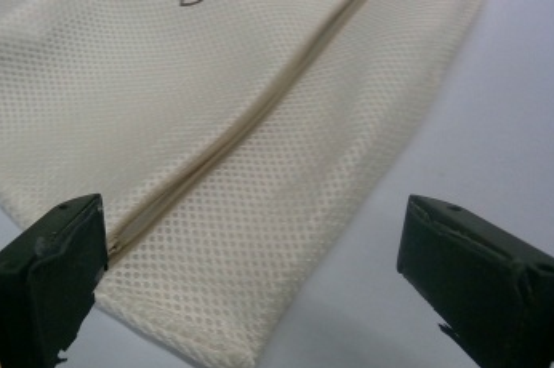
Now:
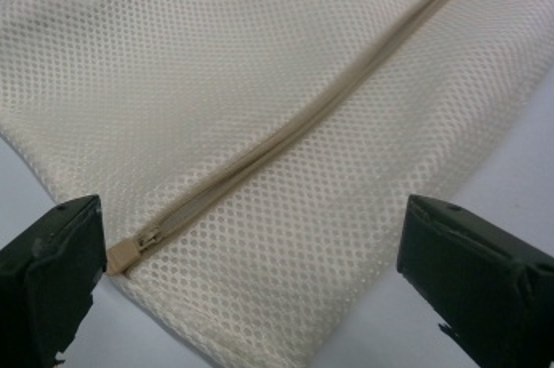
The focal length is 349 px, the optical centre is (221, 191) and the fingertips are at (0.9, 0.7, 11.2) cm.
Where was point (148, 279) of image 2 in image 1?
[112, 286]
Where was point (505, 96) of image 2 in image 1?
[420, 79]
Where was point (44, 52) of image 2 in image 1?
out of view
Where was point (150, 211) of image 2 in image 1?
[109, 224]
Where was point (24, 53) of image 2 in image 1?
out of view
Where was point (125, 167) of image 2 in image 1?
[83, 186]
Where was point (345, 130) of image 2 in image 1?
[283, 127]
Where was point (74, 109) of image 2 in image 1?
[31, 139]
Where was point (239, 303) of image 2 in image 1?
[199, 296]
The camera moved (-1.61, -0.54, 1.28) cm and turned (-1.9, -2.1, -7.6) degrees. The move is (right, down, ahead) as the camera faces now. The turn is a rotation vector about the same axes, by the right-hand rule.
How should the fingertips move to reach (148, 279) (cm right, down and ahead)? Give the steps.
Match in image 1: (112, 286)
Lens distortion: small
With the camera's turn undone = (112, 286) rotated by (1.9, 2.1, 7.6) degrees = (116, 259)
Disparity in x = 116 - 148 = -32 px
Pixels from centre = 116 - 221 = -105 px
Depth = (focal length * move right - pixels from centre * move ahead) / disparity = (349 * (-1.61) - (-105) * 1.28) / (-32) = (-561.89 - (-134.4)) / (-32) = -427.49 / (-32) = 13.4 cm
Right of the camera = (x - centre x) * depth / focal length = (148 - 221) * 13.4 / 349 = -2.8 cm
Down from the camera = (y - centre y) * depth / focal length = (279 - 191) * 13.4 / 349 = 3.4 cm
Offset = (right, down, depth) - fingertips = (-2.8, 3.4, 13.4) - (0.9, 0.7, 11.2) = (-3.7, 2.7, 2.2) cm
Would the fingertips close on that exact spot? no
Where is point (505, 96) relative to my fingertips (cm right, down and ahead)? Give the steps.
Match in image 1: (420, 79)
Lens distortion: small
With the camera's turn undone = (420, 79) rotated by (1.9, 2.1, 7.6) degrees = (454, 93)
Disparity in x = 454 - 505 = -51 px
Pixels from centre = 454 - 221 = 233 px
Depth = (focal length * move right - pixels from centre * move ahead) / disparity = (349 * (-1.61) - 233 * 1.28) / (-51) = (-561.89 - 298.24) / (-51) = -860.13 / (-51) = 16.9 cm
Right of the camera = (x - centre x) * depth / focal length = (505 - 221) * 16.9 / 349 = 13.8 cm
Down from the camera = (y - centre y) * depth / focal length = (96 - 191) * 16.9 / 349 = -4.6 cm
Offset = (right, down, depth) - fingertips = (13.8, -4.6, 16.9) - (0.9, 0.7, 11.2) = (12.9, -5.3, 5.7) cm
Would the fingertips close on that exact spot? no
